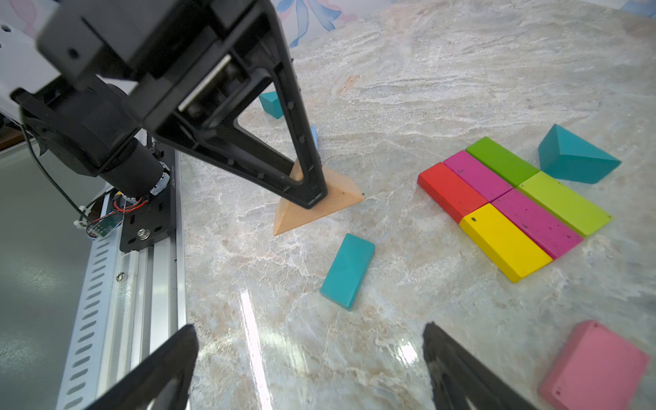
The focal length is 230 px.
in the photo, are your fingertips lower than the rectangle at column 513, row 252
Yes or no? yes
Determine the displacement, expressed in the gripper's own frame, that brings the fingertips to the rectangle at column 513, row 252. 165 millimeters to the right / 30 millimeters down / 93 millimeters forward
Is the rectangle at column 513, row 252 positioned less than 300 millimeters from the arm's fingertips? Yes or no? yes
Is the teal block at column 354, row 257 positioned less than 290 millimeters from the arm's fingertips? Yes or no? yes
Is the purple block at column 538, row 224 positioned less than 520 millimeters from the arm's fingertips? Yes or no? yes
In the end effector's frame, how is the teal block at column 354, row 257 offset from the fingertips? 36 millimeters to the right / 49 millimeters down / 110 millimeters forward
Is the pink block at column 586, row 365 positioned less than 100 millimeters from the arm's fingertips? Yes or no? no
